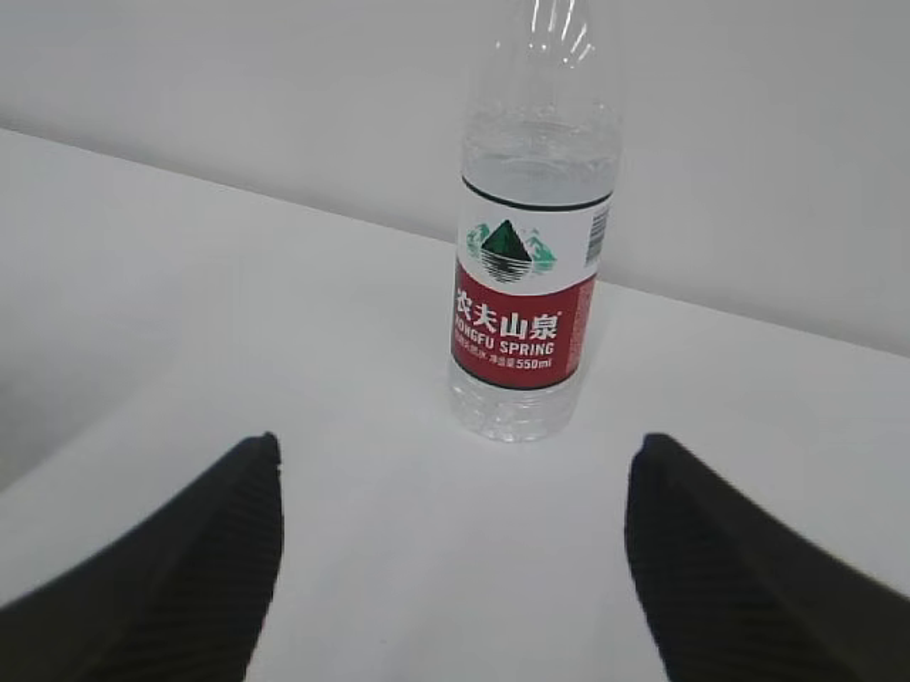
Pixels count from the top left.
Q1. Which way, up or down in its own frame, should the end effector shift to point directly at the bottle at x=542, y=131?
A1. up

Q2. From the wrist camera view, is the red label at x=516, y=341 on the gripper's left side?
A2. no

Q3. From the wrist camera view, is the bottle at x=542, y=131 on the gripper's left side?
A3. no

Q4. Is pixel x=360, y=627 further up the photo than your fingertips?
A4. no

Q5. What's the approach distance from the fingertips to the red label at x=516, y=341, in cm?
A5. 16.8 cm

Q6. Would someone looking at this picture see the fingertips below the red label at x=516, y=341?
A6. yes

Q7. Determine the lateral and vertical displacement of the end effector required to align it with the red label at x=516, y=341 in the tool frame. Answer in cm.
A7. right by 3.1 cm / down by 6.1 cm

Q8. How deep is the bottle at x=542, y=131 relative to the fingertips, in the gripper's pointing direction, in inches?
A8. 6.6 in

